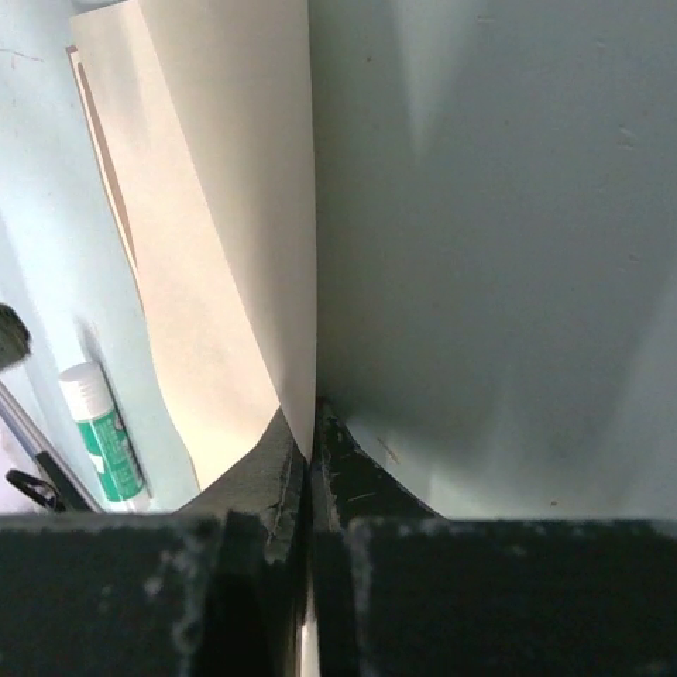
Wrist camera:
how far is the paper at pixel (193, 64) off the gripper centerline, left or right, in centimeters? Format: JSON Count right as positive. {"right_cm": -2.1}
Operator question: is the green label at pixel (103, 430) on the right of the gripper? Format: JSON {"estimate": false}
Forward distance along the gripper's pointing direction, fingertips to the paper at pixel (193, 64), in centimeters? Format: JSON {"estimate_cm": 3.1}
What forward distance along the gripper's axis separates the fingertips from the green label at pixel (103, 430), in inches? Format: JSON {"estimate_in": 2.6}
